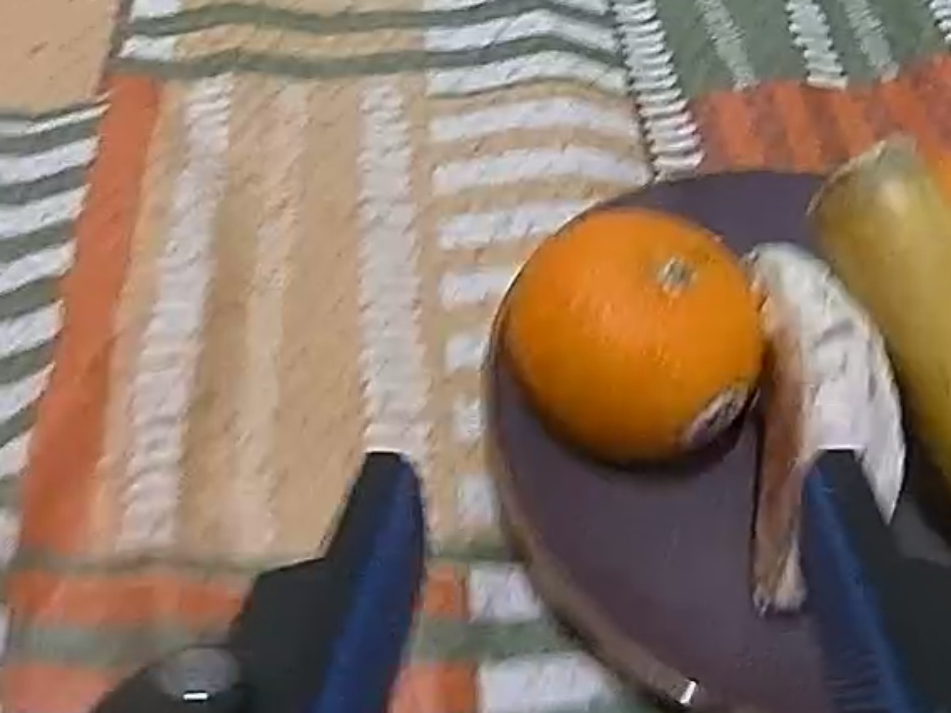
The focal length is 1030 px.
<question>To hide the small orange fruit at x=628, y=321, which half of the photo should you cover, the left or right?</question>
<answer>Right</answer>
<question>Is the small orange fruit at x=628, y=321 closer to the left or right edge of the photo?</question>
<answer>Right</answer>
